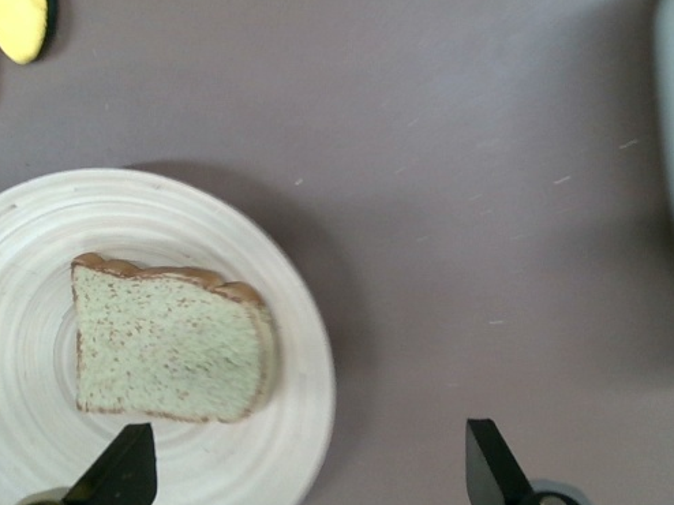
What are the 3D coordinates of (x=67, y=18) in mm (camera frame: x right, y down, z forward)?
(-186, -162, 361)

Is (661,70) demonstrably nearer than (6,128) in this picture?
Yes

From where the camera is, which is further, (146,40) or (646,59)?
(146,40)

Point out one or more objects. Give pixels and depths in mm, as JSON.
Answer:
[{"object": "slice", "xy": [172, 343], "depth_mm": 376}]

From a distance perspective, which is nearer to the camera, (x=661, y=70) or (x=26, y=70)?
(x=661, y=70)

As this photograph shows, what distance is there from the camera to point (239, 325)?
1.189 ft

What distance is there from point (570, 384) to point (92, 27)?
420 millimetres

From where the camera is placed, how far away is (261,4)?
34.8 cm

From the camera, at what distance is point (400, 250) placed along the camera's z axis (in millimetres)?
372

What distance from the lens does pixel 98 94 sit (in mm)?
370

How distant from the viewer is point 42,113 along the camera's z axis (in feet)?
1.231

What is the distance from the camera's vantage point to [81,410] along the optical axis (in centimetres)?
39.4

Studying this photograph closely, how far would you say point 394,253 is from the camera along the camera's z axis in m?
0.373

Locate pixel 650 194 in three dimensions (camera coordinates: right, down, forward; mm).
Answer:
(209, -39, 346)

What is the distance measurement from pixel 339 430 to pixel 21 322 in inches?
9.59

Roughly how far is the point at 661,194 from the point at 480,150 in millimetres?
123

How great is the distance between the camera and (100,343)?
1.254 ft

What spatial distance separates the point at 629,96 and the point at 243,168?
26.2 cm
